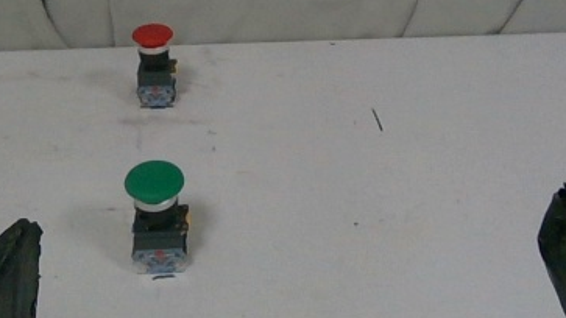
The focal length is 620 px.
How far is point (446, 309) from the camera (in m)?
0.404
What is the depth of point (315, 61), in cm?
68.2
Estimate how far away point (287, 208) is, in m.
0.488
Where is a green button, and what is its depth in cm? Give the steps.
Pixel: (152, 183)
Edges: (125, 182), (183, 182)
Size in pixels = 183 − 125 = 58 px
Physical size ≈ 3.7 cm
Distance = focal length × physical size ÷ size in pixels = 620 × 3.7 ÷ 58 = 39.6 cm
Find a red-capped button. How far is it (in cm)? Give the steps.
Pixel: (156, 35)
Edges: (133, 35), (172, 35)
Size in pixels = 172 − 133 = 39 px
Physical size ≈ 3.6 cm
Distance = focal length × physical size ÷ size in pixels = 620 × 3.6 ÷ 39 = 57.2 cm
